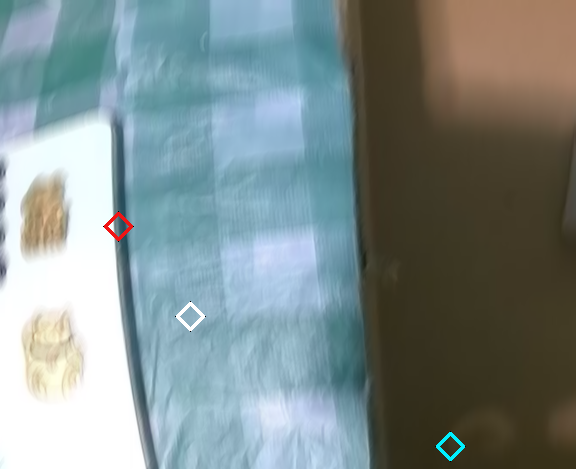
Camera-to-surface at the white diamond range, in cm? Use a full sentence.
The surface at the white diamond lies at roughly 19.6cm from the camera.
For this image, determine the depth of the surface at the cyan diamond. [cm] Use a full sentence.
The distance from the camera to the surface at the cyan diamond is 17.2cm.
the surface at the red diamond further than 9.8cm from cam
Yes.
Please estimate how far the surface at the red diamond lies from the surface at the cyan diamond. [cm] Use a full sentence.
A string stretched from the surface at the red diamond to the surface at the cyan diamond would measure 15.3cm.
